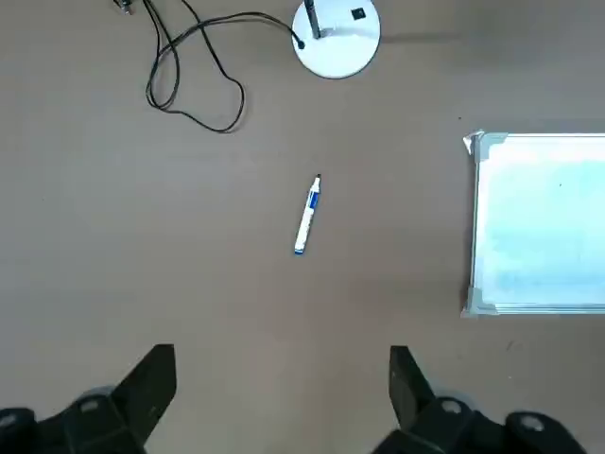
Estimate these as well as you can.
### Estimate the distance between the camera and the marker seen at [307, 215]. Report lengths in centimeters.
60.5 cm

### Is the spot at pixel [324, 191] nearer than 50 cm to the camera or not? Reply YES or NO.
NO

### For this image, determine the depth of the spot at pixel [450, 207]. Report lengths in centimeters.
60.4 cm

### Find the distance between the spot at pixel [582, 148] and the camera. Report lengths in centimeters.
57.9 cm

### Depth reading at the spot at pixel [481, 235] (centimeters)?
59.9 cm

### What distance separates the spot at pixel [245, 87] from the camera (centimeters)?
59.9 cm

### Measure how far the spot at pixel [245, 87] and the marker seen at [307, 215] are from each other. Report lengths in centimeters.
23.3 cm

